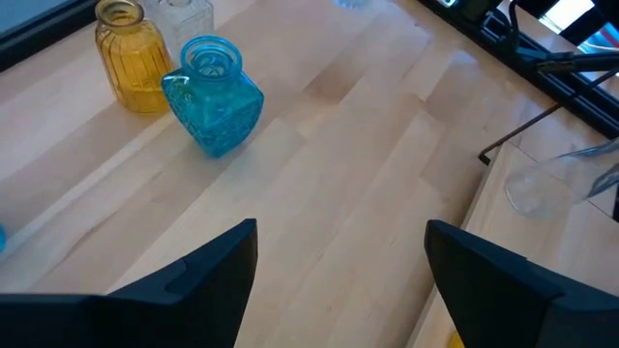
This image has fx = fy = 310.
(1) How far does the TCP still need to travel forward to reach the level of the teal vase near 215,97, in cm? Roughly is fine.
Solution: Approx. 17 centimetres.
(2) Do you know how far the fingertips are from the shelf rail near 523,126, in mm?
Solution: My estimate: 381 millimetres.
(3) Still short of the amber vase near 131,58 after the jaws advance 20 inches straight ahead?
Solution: no
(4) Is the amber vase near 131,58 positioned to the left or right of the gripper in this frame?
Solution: Left, no doubt.
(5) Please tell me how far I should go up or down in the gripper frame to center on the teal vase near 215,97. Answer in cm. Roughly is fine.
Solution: The gripper's vertical error to the teal vase near 215,97, expressed in its own frame, is 3 centimetres up.
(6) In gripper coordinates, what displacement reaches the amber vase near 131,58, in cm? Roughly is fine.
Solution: It's 17 centimetres left, 6 centimetres up and 20 centimetres forward.
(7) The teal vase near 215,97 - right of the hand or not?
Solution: no
